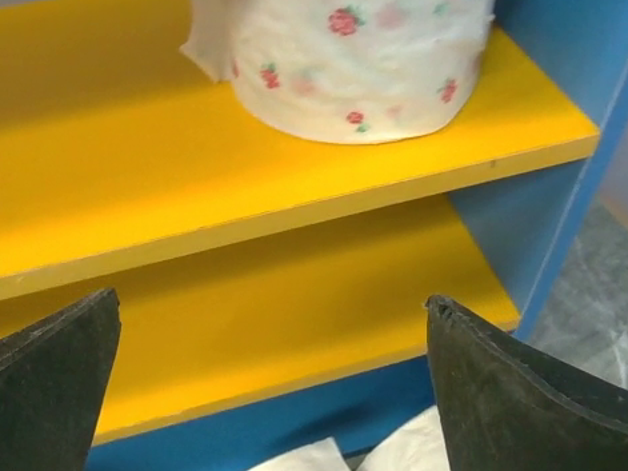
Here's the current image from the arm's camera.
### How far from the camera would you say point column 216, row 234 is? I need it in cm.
20.9 cm

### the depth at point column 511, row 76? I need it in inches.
10.0 in

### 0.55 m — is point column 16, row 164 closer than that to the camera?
Yes

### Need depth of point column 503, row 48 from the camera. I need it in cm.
27.0 cm

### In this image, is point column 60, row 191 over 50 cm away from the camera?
No

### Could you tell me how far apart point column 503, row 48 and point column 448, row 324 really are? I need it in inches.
7.3 in

